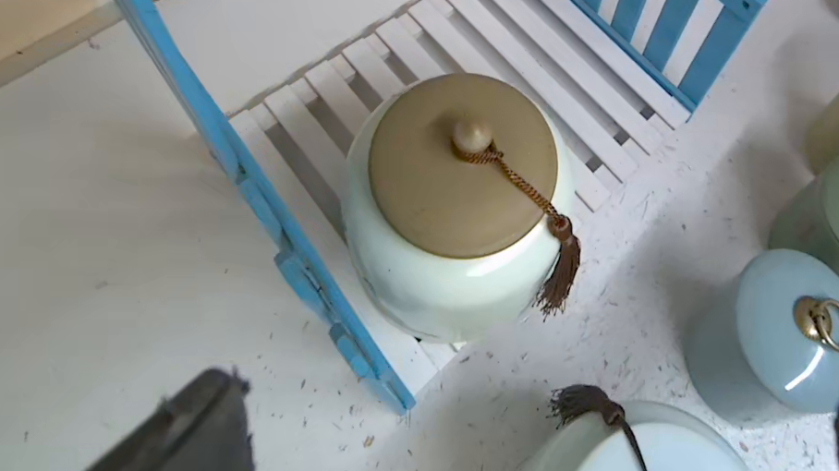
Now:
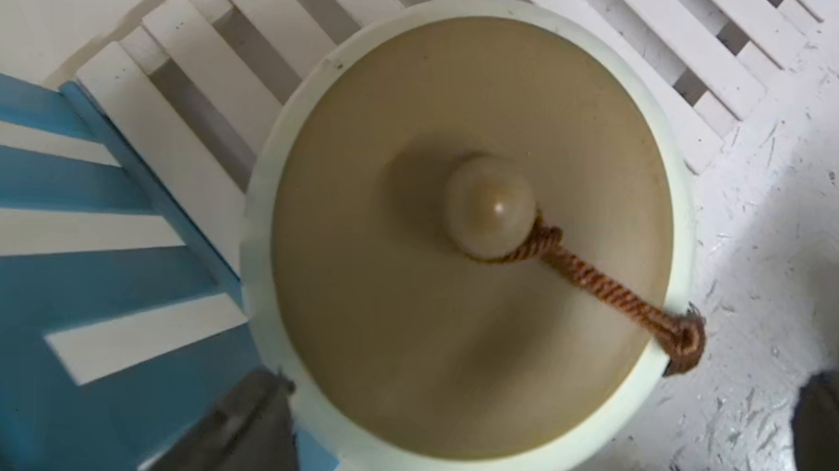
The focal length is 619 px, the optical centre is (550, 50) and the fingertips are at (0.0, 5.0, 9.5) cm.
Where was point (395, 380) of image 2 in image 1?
[422, 214]
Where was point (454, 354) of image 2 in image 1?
[449, 202]
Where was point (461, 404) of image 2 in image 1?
[452, 224]
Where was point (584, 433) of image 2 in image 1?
[510, 254]
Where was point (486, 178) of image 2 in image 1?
[472, 119]
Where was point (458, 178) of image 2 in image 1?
[460, 119]
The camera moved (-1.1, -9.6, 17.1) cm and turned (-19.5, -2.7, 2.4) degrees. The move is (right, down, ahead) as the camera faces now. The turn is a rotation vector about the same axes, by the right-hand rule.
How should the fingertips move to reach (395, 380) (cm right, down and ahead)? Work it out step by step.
Match in image 1: (422, 214)
Lens distortion: small
Without the rotation = (422, 214) rotated by (19.5, 2.7, -2.4) degrees = (458, 3)
Disparity in y = 3 − 380 = -377 px
Pixels from centre = 3 − 50 = -47 px
Depth = (focal length × move down − pixels from centre × move ahead) ÷ disparity = (619 × (-9.6) − (-47) × 17.1) ÷ (-377) = (-5942.4 − (-803.7)) ÷ (-377) = -5138.7 ÷ (-377) = 13.6 cm
Right of the camera ≈ -3.4 cm
Down from the camera ≈ 6.8 cm
From the fingertips = (right, down, depth) − fingertips = (-3.4, 6.8, 13.6) − (0.0, 5.0, 9.5) = (-3.4, 1.8, 4.1) cm
Between the fingers? no
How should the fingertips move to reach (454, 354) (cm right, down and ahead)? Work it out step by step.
Match in image 1: (449, 202)
Lens distortion: small
Without the rotation = (449, 202) rotated by (19.5, 2.7, -2.4) degrees = (483, -9)
Disparity in y = -9 − 354 = -363 px
Pixels from centre = -9 − 50 = -59 px
Depth = (focal length × move down − pixels from centre × move ahead) ÷ disparity = (619 × (-9.6) − (-59) × 17.1) ÷ (-363) = (-5942.4 − (-1008.9)) ÷ (-363) = -4933.5 ÷ (-363) = 13.6 cm
Right of the camera ≈ -2.1 cm
Down from the camera ≈ 6.3 cm
From the fingertips = (right, down, depth) − fingertips = (-2.1, 6.3, 13.6) − (0.0, 5.0, 9.5) = (-2.1, 1.3, 4.1) cm
Between the fingers? no
